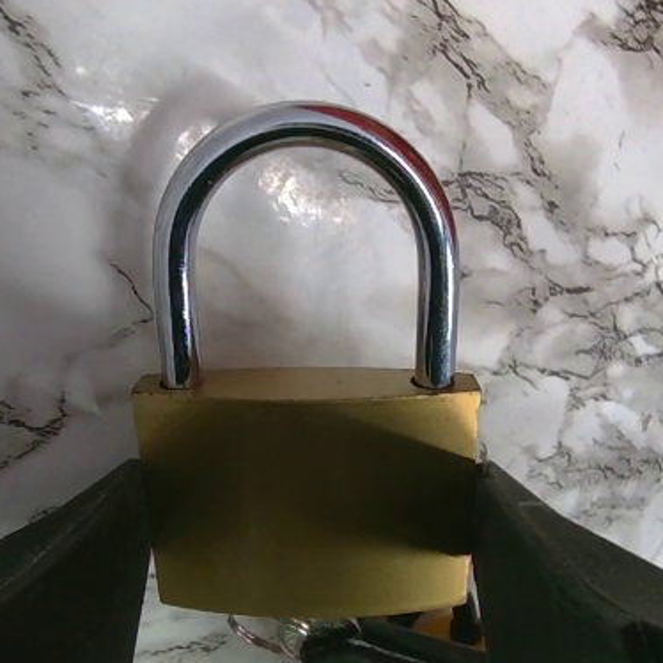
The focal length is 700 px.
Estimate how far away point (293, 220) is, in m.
0.149
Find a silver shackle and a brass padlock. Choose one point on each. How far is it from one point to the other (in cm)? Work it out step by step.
Silver shackle: at (279, 124), depth ≈ 11.4 cm
Brass padlock: at (311, 491), depth ≈ 13.3 cm
Gap across the image ≈ 6.3 cm
Depth gap = 13.3 − 11.4 = 1.9 cm
Distance = √(gap across the image² + depth gap²) = √(6.3² + 1.9²) = 6.6 cm
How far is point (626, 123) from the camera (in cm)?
19.8
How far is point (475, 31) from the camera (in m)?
0.157
